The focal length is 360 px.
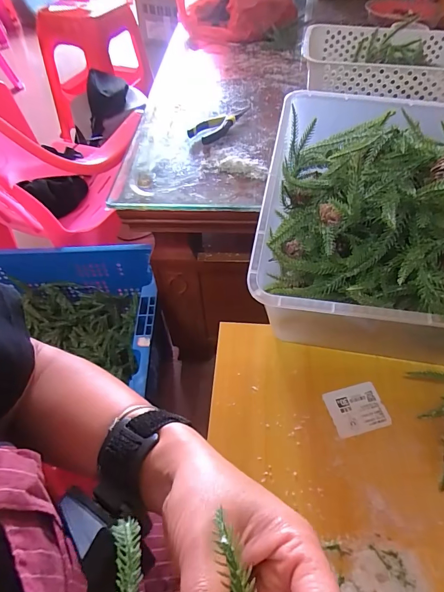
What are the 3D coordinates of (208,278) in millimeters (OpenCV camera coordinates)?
(-24, -34, 691)

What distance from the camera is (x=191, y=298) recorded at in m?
0.769

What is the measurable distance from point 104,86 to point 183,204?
107.4 centimetres

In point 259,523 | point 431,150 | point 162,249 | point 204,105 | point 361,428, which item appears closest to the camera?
point 259,523

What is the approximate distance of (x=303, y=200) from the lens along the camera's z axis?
42.2 centimetres

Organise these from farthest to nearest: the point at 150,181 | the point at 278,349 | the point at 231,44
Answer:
the point at 231,44 > the point at 150,181 > the point at 278,349

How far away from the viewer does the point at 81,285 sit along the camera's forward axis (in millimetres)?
919

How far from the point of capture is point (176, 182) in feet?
1.929

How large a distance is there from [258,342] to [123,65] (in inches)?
74.93

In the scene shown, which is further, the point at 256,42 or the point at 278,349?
the point at 256,42

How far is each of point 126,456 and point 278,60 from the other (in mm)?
1036

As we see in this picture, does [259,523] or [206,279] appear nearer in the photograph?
[259,523]

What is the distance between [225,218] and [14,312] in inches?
13.48

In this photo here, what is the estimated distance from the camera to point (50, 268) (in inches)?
34.78

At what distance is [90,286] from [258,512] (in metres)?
0.838

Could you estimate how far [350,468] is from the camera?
33.5cm

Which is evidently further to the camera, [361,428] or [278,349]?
[278,349]

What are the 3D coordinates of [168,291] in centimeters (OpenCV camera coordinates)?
(-11.1, -1.0, 76.2)

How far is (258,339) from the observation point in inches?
16.87

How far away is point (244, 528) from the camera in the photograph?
167 millimetres

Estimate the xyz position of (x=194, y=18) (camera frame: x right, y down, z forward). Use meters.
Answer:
(-0.081, -0.843, 1.094)

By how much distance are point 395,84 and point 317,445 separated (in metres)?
0.605

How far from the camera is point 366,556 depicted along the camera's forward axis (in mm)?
292
